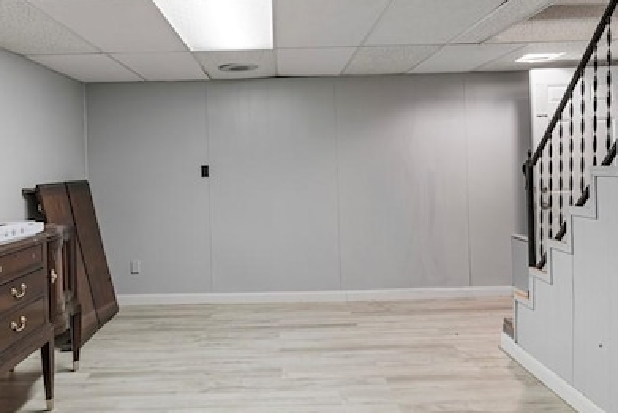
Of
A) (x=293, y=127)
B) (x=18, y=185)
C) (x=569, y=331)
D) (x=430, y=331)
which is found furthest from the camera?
(x=293, y=127)

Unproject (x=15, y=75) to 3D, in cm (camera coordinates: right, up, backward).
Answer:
(-219, 98, -346)

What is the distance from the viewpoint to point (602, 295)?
2.64 m

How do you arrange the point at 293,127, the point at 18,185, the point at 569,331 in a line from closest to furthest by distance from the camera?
the point at 569,331 → the point at 18,185 → the point at 293,127

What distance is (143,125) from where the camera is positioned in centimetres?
488

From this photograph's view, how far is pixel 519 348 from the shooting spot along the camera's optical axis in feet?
11.7

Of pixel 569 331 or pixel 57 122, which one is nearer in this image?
pixel 569 331

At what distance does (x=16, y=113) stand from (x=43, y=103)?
0.46 metres

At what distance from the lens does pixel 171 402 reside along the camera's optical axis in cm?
291

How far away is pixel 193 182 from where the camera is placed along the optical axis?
4968 millimetres

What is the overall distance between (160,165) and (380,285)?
8.40 ft

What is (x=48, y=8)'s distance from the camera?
2517mm

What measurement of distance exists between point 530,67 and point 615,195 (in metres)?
2.81

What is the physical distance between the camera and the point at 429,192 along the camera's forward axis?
16.9 feet

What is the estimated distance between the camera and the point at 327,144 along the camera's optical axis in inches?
199

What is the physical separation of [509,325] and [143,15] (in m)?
3.27

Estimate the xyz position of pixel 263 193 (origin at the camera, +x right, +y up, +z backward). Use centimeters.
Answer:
(-48, 14, -503)

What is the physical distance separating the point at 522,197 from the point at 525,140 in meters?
0.58

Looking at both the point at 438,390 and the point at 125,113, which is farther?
the point at 125,113

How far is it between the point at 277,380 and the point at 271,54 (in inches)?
95.9

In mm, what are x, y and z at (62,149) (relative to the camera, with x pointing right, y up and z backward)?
(-2249, 520, -4299)

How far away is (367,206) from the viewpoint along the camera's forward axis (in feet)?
16.8

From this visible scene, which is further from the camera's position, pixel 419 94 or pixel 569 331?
pixel 419 94
